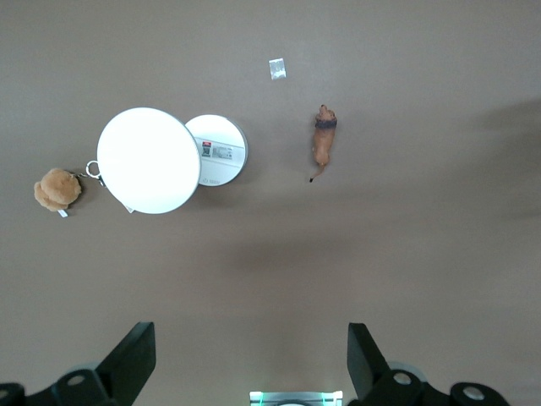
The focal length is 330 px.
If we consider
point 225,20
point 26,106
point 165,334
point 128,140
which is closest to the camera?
point 128,140

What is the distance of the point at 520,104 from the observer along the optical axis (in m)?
0.53

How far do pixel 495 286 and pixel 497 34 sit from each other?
0.44 m

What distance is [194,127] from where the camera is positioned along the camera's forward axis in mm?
535

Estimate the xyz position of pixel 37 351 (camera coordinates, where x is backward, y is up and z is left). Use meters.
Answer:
(-0.691, -0.308, 0.501)

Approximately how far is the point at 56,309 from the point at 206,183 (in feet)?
1.41

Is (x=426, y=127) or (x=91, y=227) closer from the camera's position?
(x=426, y=127)

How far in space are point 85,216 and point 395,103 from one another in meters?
0.59

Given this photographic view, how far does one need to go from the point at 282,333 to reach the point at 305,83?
0.47 m

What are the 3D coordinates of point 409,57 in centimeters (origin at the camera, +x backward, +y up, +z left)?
(-52.5, 24.1, -22.0)

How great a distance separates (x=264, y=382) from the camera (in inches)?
27.04

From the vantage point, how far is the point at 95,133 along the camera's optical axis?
1.889 ft

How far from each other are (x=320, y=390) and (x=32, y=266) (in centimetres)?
63.8

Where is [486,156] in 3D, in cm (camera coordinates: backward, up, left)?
(-55.7, 8.5, -36.6)

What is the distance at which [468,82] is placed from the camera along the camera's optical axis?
1.738ft

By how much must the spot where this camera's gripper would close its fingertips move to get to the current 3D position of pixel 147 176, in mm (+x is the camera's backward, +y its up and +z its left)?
(-200, 96, 130)

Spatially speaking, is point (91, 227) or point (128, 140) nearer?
point (128, 140)

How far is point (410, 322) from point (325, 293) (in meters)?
0.18

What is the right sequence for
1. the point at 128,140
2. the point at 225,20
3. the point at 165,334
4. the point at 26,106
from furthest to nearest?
the point at 165,334 > the point at 26,106 > the point at 225,20 > the point at 128,140

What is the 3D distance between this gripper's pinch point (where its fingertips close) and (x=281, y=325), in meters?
0.52

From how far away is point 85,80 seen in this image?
0.56 metres

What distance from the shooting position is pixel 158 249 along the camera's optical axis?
0.62 meters

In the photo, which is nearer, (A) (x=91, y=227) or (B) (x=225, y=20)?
(B) (x=225, y=20)

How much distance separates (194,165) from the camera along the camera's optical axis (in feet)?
1.18

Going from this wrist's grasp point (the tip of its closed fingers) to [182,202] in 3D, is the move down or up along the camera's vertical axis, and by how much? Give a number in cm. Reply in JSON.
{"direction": "up", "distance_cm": 6.7}

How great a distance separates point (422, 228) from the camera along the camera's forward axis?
0.59 metres

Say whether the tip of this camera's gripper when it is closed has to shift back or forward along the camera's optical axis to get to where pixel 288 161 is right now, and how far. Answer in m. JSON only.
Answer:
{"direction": "forward", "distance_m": 0.410}
